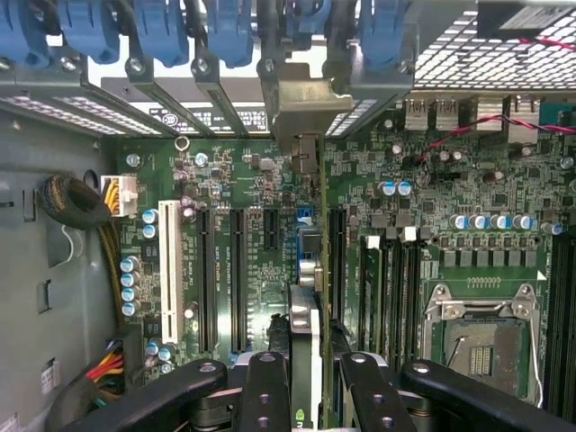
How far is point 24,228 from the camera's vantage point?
151mm

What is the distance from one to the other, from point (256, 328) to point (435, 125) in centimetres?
16.5

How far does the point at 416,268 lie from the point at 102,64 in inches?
7.69

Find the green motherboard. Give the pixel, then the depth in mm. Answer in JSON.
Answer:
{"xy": [243, 179], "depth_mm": 219}

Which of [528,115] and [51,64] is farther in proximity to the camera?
[528,115]

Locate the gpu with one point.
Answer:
[304,310]

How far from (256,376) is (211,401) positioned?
0.013 metres

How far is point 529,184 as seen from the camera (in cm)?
22.2

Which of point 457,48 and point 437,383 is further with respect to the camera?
point 457,48

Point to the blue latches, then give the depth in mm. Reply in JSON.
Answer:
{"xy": [162, 31], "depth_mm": 93}

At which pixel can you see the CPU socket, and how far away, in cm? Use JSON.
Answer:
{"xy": [487, 342], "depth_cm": 22.7}

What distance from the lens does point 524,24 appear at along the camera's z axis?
0.085m

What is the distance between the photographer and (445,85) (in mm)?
178

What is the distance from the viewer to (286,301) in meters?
0.226

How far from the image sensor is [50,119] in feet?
0.503

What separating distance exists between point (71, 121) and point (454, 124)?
20.2 cm

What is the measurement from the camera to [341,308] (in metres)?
0.224

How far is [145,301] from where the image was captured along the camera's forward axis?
22.2 cm

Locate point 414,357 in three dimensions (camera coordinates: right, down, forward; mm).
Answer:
(82, 89, 226)

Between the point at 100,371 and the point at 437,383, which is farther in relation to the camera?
the point at 100,371

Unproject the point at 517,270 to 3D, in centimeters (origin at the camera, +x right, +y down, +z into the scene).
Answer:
(14.8, 3.2, 22.6)
